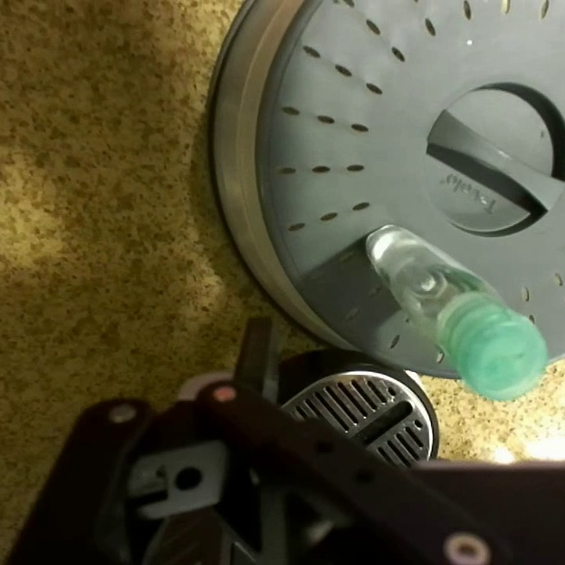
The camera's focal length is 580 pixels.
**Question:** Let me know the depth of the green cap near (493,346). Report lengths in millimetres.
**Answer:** 149 mm

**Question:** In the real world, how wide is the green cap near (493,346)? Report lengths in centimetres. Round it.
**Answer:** 2 cm

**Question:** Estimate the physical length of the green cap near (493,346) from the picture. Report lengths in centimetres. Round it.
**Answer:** 3 cm

